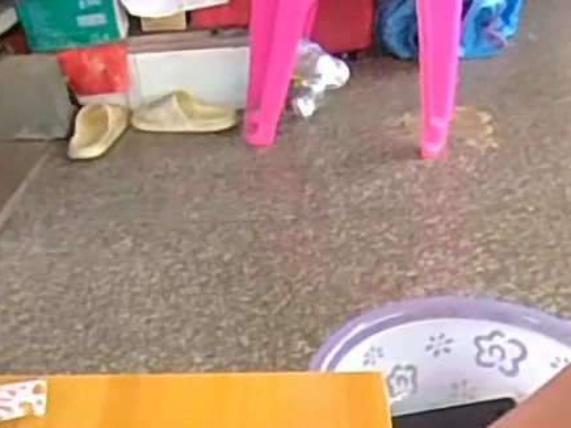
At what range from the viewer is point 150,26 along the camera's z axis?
1.84 meters

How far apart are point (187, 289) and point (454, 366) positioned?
2.149 ft

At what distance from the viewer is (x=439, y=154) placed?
5.748ft

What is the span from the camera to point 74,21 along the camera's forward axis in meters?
1.83

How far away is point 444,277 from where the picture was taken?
1.38 meters

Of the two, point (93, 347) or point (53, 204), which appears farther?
point (53, 204)

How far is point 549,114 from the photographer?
6.199 ft

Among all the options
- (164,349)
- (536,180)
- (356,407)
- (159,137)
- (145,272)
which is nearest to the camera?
(356,407)

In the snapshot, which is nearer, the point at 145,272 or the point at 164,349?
the point at 164,349

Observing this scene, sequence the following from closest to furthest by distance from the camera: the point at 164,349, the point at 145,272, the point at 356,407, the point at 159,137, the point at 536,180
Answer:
the point at 356,407 → the point at 164,349 → the point at 145,272 → the point at 536,180 → the point at 159,137

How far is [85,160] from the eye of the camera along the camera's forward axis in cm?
181.9

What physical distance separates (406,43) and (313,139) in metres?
0.55

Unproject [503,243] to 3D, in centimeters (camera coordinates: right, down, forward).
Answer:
(39.1, 5.3, 145.9)

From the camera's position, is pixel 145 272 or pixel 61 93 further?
pixel 61 93

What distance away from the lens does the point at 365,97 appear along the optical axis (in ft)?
6.78

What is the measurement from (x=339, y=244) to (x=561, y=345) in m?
0.71

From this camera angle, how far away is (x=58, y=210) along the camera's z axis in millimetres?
1682

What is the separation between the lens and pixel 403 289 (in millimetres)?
1370

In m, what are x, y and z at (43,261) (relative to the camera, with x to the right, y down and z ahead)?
(-0.457, 0.091, 1.500)

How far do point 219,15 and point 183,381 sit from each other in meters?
1.43

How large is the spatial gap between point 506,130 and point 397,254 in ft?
1.84

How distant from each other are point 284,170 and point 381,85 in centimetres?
52.7

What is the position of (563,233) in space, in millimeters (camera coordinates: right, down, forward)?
(506, 35, 1487)
